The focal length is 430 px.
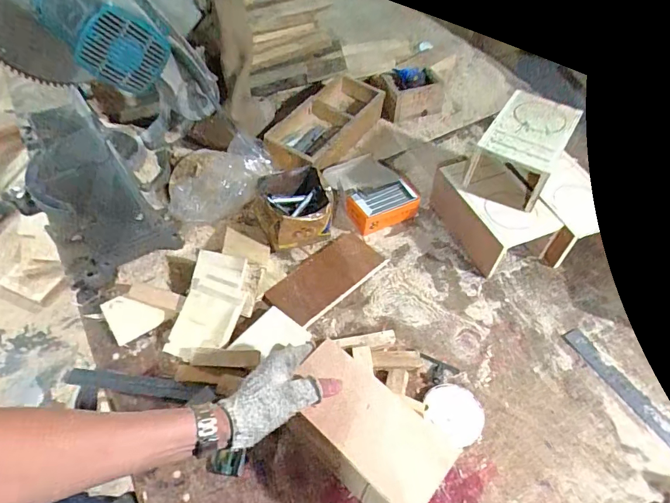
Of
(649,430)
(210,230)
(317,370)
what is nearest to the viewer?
(317,370)

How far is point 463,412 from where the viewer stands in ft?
1.96

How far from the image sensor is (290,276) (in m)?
0.73

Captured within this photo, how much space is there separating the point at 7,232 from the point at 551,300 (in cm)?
184.3

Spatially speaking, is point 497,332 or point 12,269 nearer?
point 497,332

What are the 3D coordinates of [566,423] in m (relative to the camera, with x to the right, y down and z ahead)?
(0.319, 0.237, 0.594)

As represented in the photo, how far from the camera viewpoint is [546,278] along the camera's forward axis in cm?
72.9

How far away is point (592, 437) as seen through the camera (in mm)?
582

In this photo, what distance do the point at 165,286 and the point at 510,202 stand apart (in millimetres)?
589

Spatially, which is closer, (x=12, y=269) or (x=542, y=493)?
(x=542, y=493)

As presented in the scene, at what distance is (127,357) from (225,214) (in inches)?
11.47

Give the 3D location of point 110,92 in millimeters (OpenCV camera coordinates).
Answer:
(-469, -333, 902)

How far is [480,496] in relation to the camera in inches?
21.30

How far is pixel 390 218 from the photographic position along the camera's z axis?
77.3 cm

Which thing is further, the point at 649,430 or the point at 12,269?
the point at 12,269

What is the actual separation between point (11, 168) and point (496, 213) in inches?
86.98

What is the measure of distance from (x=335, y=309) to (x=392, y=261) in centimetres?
13.4

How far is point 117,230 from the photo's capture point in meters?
0.73

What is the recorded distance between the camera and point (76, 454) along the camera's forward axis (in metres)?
0.38

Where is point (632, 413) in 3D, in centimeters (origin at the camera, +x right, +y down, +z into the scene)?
(41.5, 22.5, 60.1)

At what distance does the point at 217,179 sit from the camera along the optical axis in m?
0.82

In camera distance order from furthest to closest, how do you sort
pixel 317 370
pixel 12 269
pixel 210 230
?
pixel 12 269 → pixel 210 230 → pixel 317 370

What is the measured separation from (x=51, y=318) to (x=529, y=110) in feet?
5.12
